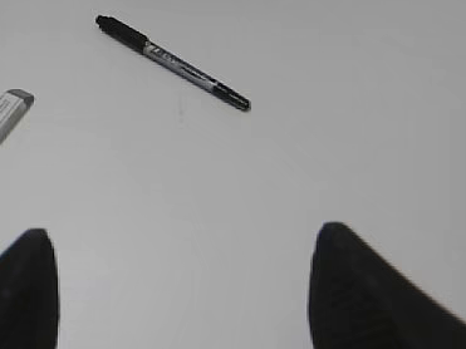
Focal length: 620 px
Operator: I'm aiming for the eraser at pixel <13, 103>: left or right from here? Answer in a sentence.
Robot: Measured against the claw, the eraser at pixel <13, 103> lies left.
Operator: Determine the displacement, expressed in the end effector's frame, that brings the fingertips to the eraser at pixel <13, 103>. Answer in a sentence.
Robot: Measured from the fingertips in the tool frame, the eraser at pixel <13, 103> lies 113 mm left, 75 mm down and 299 mm forward.
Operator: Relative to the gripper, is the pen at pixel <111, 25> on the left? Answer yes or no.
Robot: yes
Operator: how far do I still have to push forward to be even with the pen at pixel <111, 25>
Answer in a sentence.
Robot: The axial distance from the jaws to the pen at pixel <111, 25> is 362 mm.
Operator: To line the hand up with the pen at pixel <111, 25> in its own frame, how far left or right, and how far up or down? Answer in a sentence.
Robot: To center the pen at pixel <111, 25> on the tool axis, the gripper moves 50 mm left and 36 mm down.
